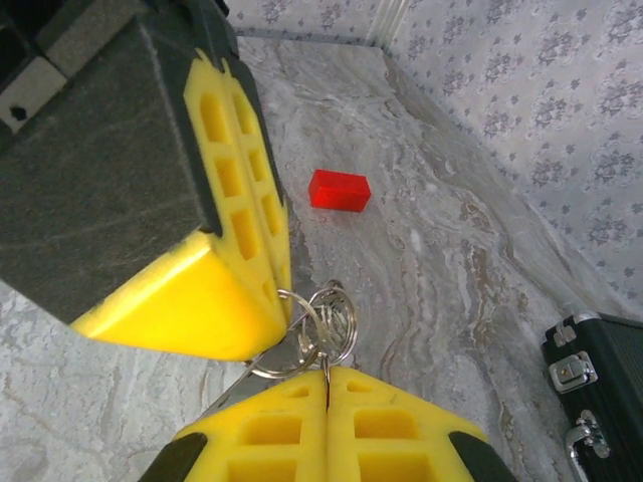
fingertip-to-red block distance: 33.0 cm
